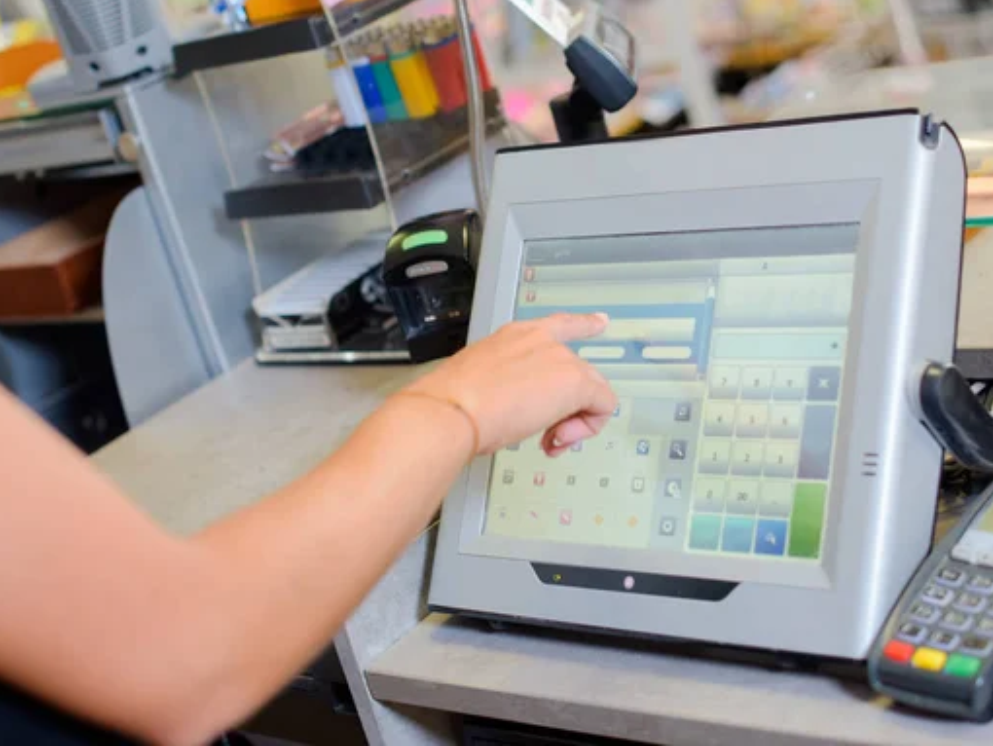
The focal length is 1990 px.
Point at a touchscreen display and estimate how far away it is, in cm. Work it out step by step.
Pixel: (694, 392)
Endpoints: (588, 540), (807, 228)
Span in the image = sqrt((807 - 588)^2 + (540 - 228)^2) = 381 px
Actual span ≈ 27.0 cm
Depth = focal length * actual span / span in the image = 1990 * 27.0 / 381 = 141.0 cm
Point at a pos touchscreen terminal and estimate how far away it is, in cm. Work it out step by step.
Pixel: (723, 384)
Endpoints: (610, 630), (840, 119)
Span in the image = sqrt((840 - 610)^2 + (630 - 119)^2) = 560 px
Actual span ≈ 39.3 cm
Depth = focal length * actual span / span in the image = 1990 * 39.3 / 560 = 139.7 cm
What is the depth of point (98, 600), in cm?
108.1
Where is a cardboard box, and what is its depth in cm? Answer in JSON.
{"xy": [43, 267], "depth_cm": 235.7}
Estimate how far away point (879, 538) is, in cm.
131.6
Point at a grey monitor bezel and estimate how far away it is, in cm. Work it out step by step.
Pixel: (871, 380)
Endpoints: (668, 634), (828, 123)
Span in the image = sqrt((828 - 668)^2 + (634 - 123)^2) = 535 px
Actual span ≈ 36.6 cm
Depth = focal length * actual span / span in the image = 1990 * 36.6 / 535 = 136.1 cm
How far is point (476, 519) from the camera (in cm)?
147.8
